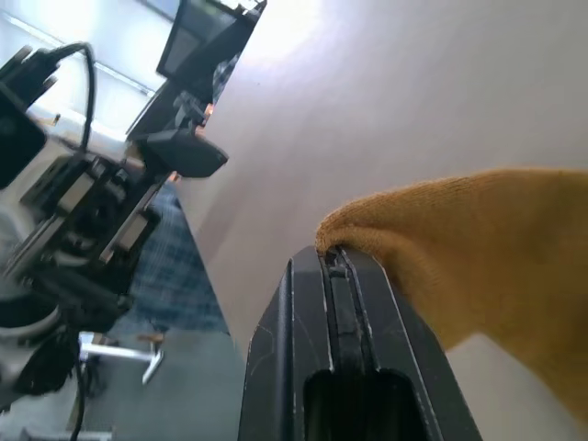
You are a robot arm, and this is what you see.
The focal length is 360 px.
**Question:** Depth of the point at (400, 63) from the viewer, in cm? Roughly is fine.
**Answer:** 26 cm.

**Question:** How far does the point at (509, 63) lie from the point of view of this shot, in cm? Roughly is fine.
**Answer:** 19 cm.

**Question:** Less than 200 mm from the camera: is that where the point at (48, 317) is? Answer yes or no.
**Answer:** No.

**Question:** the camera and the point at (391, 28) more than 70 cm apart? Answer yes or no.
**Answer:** No.

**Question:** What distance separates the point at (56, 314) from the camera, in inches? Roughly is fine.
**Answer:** 10 in.

